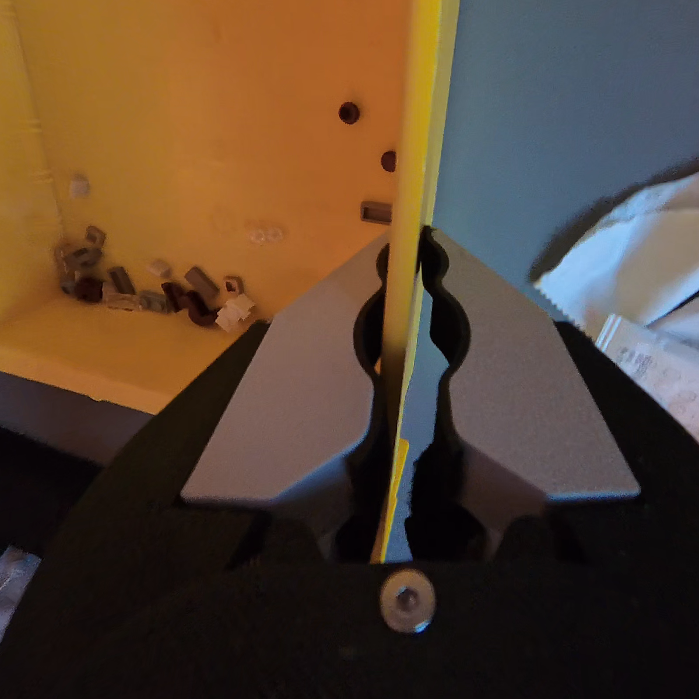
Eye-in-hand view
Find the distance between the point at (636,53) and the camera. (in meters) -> 0.124
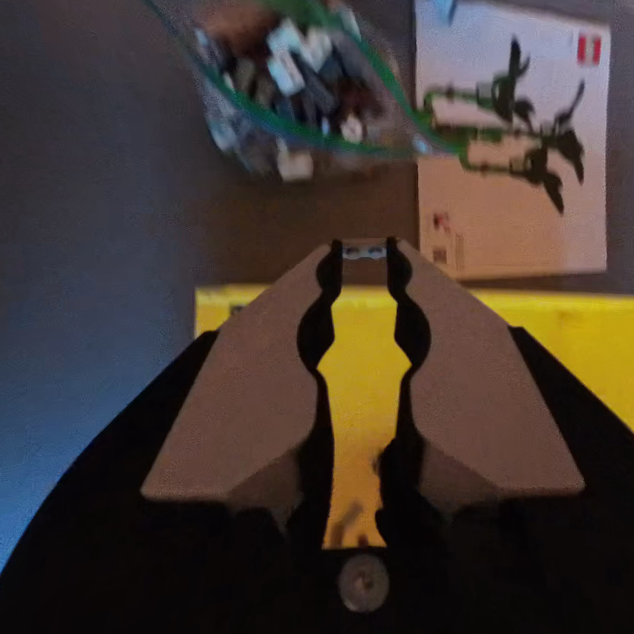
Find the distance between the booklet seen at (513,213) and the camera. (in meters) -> 0.313
